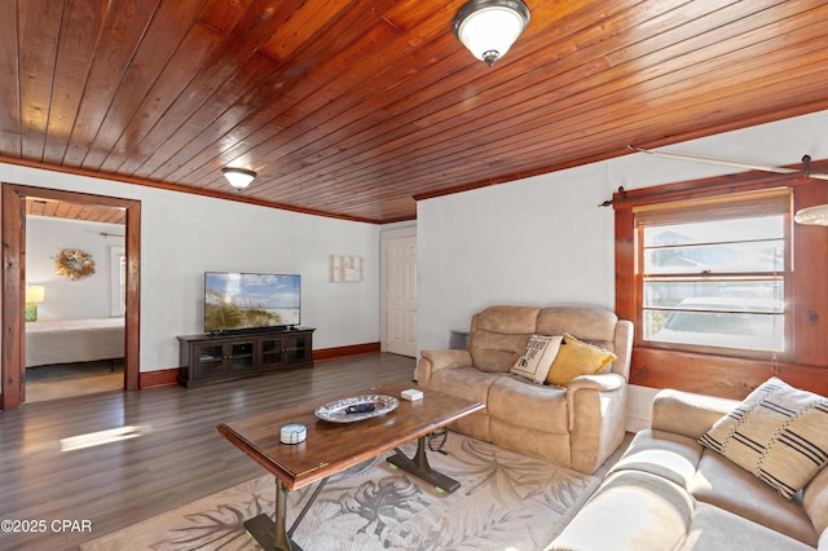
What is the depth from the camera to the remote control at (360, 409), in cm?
219.3
